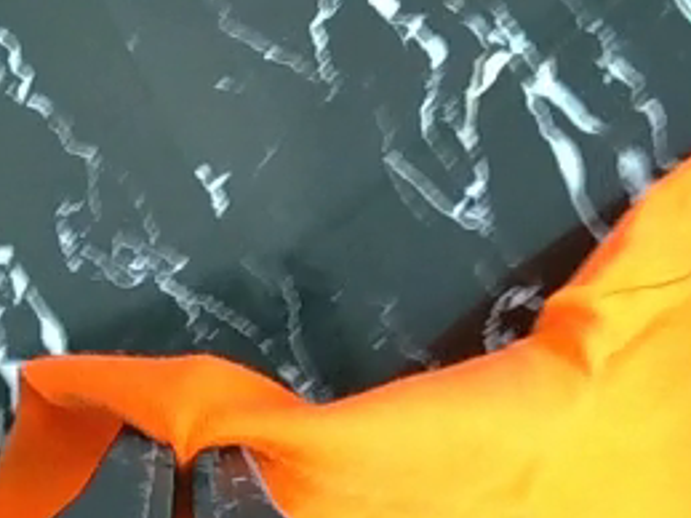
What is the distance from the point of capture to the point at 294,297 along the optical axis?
0.312m

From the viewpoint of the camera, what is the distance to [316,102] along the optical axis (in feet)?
1.115

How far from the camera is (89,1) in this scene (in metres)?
0.317

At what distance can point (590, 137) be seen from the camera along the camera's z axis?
0.384 metres

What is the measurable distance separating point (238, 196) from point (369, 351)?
6.1 cm

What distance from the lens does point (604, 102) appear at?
0.393 metres

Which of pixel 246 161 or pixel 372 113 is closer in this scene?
pixel 246 161

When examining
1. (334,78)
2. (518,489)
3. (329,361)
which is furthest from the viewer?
(334,78)

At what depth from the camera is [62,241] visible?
28.6 cm

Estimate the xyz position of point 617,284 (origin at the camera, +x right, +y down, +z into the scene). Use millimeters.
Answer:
(76, 8, 308)

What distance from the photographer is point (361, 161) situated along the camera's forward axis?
339 millimetres

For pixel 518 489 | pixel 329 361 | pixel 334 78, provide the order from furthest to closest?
pixel 334 78 > pixel 329 361 > pixel 518 489

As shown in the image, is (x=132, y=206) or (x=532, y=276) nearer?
(x=132, y=206)

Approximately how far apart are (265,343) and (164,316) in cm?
3.1

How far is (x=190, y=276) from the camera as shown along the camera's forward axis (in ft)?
0.982

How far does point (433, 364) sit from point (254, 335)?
58mm

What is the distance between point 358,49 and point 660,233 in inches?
4.45

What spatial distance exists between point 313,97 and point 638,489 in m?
0.154

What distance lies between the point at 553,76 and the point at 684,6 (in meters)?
0.078

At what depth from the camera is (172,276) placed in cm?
29.7

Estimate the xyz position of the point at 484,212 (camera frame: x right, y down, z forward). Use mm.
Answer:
(44, -15, 352)

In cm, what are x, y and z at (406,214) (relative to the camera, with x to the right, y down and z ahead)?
(1.9, -1.4, 33.9)
